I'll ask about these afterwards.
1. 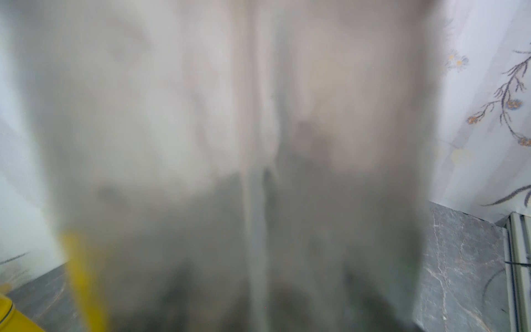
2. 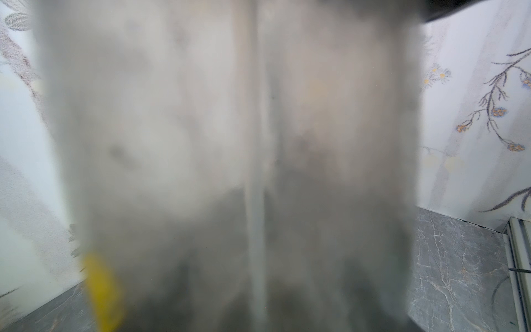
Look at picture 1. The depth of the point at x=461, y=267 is 367 mm.
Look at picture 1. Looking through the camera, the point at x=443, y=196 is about 543 mm away.
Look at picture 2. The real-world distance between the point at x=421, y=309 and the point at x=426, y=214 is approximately 268 mm.
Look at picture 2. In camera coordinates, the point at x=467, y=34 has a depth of 407 mm.
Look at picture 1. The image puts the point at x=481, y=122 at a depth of 445 mm.
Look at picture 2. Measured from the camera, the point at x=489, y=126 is 433 mm away.
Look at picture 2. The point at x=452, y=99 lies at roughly 454 mm from the camera.
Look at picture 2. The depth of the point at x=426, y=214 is 504 mm.
